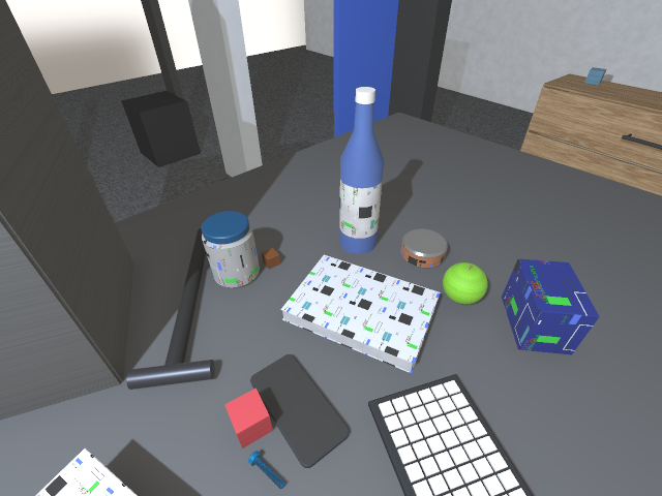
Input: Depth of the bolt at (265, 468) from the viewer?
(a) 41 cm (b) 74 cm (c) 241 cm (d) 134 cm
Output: (a) 41 cm
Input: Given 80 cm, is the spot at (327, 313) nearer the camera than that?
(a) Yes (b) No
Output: (a) Yes
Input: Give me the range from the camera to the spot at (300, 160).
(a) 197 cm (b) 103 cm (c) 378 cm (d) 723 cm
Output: (b) 103 cm
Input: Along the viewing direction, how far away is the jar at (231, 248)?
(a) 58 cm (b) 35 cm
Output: (a) 58 cm
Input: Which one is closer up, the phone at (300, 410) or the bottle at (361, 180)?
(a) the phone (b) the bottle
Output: (a) the phone
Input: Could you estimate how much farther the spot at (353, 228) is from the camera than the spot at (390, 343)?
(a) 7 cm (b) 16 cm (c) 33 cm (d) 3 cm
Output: (b) 16 cm
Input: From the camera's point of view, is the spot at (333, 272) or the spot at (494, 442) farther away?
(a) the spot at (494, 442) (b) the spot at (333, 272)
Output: (b) the spot at (333, 272)
